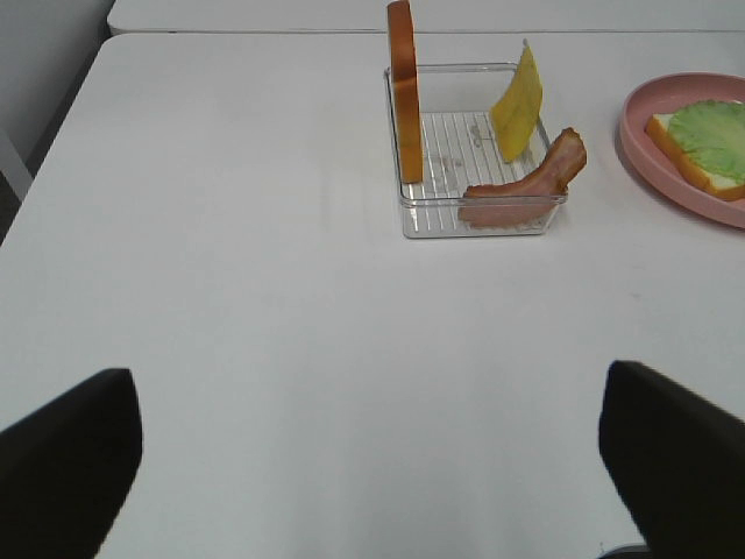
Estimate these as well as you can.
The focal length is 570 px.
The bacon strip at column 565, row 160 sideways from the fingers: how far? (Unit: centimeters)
16 to the right
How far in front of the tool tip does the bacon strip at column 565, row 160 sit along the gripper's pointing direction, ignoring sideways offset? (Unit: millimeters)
344
